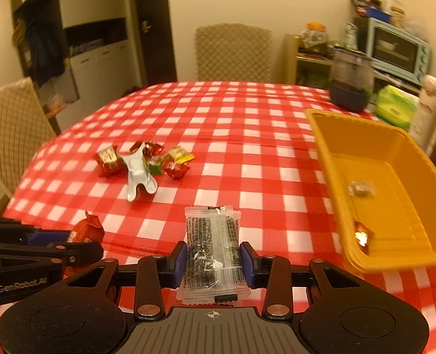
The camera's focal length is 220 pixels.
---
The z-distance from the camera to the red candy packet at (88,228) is 15.6 cm.
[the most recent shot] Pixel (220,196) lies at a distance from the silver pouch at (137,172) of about 11.6 cm.
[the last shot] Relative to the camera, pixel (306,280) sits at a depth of 8.1 cm.
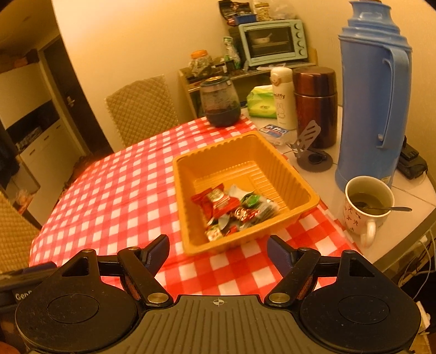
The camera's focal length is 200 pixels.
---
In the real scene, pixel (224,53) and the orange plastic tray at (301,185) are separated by 137.8 cm, point to point.
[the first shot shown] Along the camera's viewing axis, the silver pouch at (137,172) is 28.1 cm out.
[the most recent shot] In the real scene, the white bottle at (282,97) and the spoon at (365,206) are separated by 37.1 cm, point to point.
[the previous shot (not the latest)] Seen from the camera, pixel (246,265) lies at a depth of 10.7 cm.
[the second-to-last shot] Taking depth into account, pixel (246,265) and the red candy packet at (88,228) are 13.2 cm apart.
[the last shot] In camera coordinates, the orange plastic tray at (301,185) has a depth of 31.7 cm.
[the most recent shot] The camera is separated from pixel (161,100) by 125.3 cm.
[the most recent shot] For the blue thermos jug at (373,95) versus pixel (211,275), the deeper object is pixel (211,275).
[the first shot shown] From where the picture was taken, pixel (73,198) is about 28.3 cm away.
